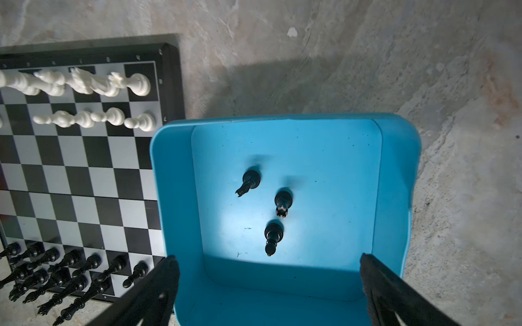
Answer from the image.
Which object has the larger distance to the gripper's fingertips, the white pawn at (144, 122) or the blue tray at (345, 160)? white pawn
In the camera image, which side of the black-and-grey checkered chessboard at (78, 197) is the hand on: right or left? right
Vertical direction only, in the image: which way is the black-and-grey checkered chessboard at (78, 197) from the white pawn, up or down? down
